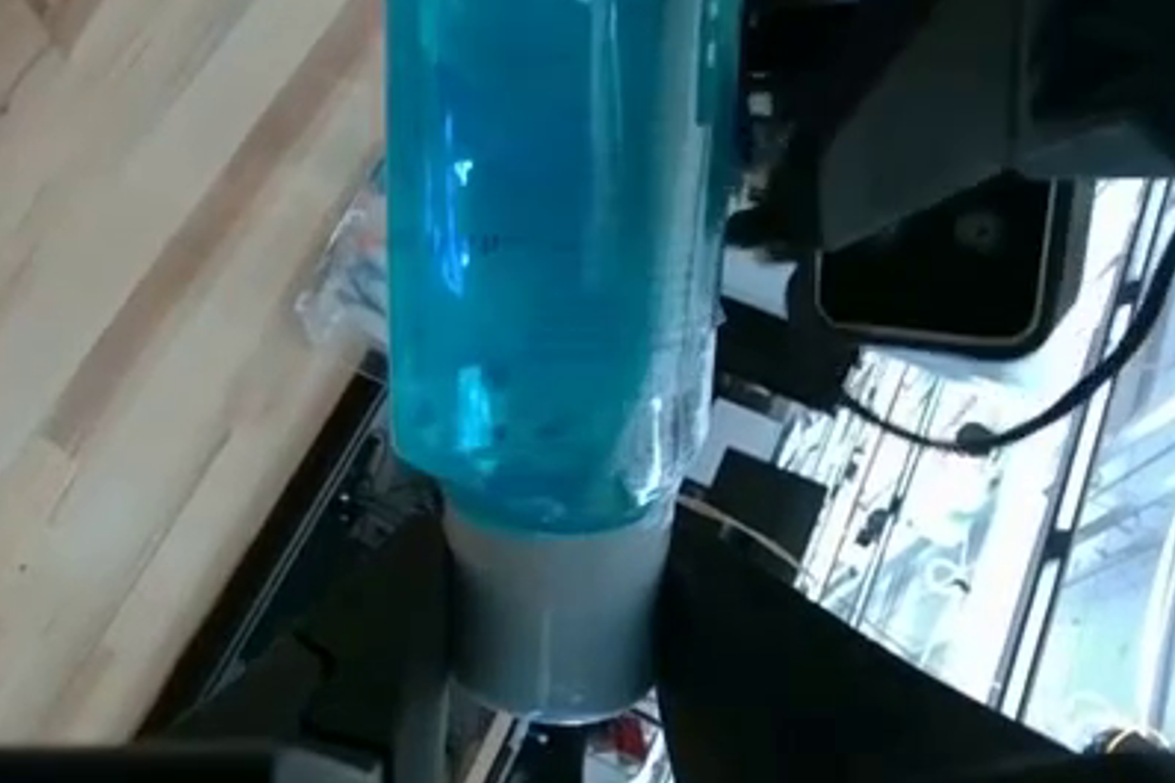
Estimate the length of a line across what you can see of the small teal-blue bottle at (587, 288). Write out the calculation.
Physical size: about 2.8 cm
Edge pixels: (391, 288), (715, 288)
Size in pixels = 715 - 391 = 324 px
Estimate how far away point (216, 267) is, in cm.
39.1
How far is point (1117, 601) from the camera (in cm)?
366.7
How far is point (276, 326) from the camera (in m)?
0.46
